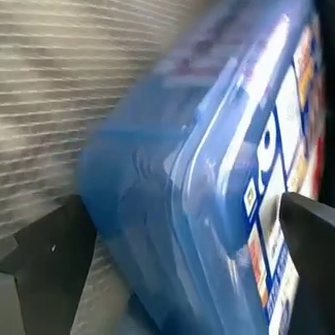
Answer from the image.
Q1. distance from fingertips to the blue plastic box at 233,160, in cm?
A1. 2.5

